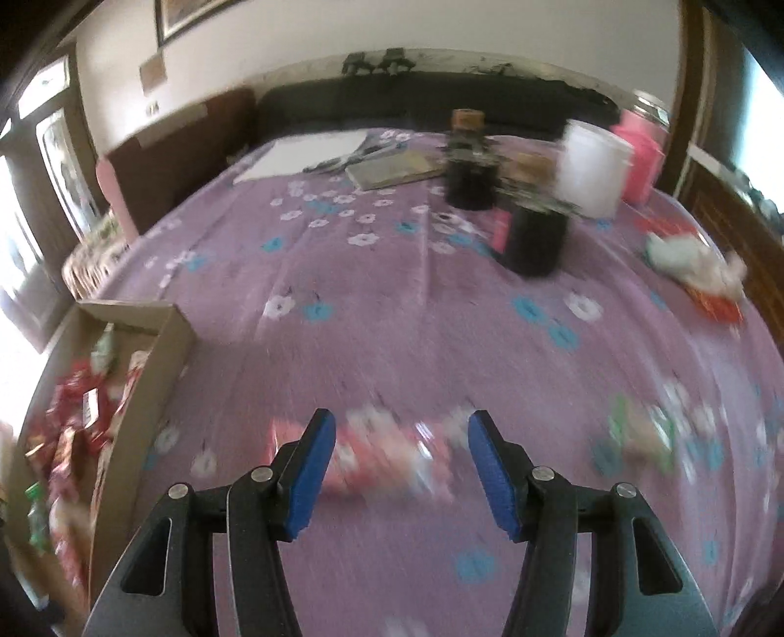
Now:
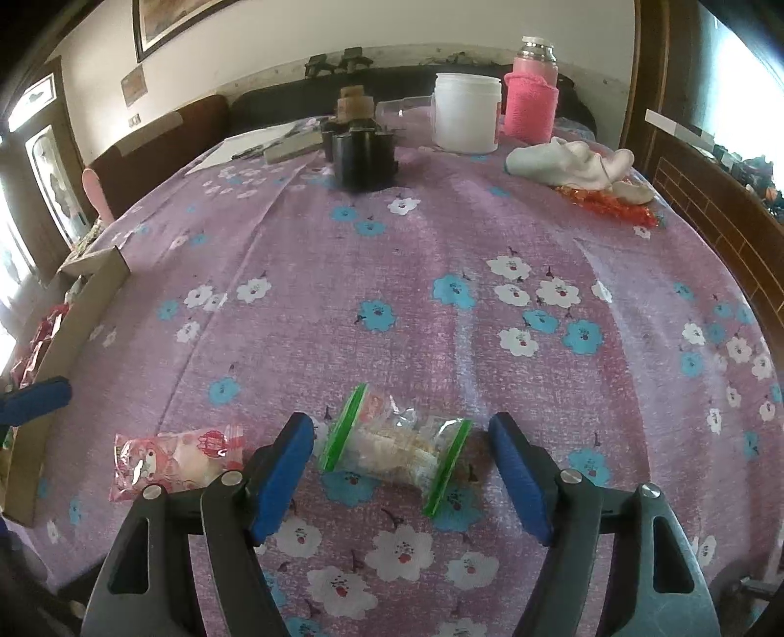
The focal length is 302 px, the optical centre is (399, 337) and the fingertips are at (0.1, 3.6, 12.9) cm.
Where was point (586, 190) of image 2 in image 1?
[708, 295]
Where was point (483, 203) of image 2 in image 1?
[649, 314]
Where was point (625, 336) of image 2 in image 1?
[732, 448]
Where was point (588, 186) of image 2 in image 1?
[710, 292]
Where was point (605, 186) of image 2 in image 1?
[721, 292]
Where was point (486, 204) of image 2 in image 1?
[651, 316]
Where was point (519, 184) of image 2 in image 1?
[661, 283]
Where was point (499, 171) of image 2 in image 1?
[640, 262]
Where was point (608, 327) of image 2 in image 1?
[726, 443]
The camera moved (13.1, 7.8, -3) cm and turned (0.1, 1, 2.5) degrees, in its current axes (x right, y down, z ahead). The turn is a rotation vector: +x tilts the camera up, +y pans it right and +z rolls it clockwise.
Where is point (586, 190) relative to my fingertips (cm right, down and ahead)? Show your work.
Same point in image 1: (708, 295)
Lens distortion: too large to triangulate
Estimated depth ≈ 21.3 cm
Right of the camera ≈ 17.0 cm
Down from the camera ≈ -13.4 cm
Offset = (right, down, depth) − fingertips = (17.0, -13.4, 21.3) − (0.1, 3.6, 12.9) = (16.9, -17.0, 8.4) cm
Would the fingertips close on that exact spot? no
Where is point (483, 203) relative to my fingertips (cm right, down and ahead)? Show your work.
Same point in image 1: (649, 314)
Lens distortion: too large to triangulate
Estimated depth ≈ 21.9 cm
Right of the camera ≈ 6.7 cm
Down from the camera ≈ -10.8 cm
Offset = (right, down, depth) − fingertips = (6.7, -10.8, 21.9) − (0.1, 3.6, 12.9) = (6.6, -14.4, 9.0) cm
Would the fingertips close on that exact spot? no
